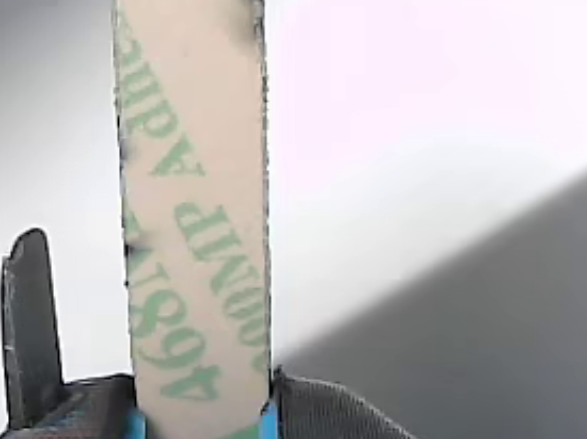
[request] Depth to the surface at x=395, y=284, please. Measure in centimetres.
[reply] 26.7 centimetres
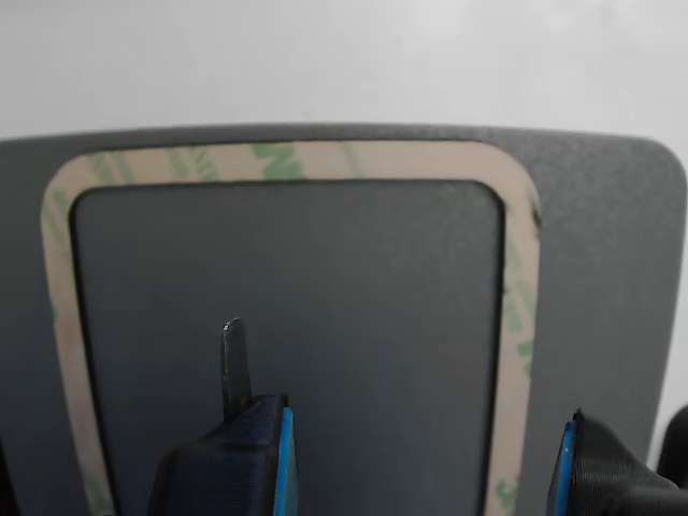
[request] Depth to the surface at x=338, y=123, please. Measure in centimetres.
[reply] 21.5 centimetres
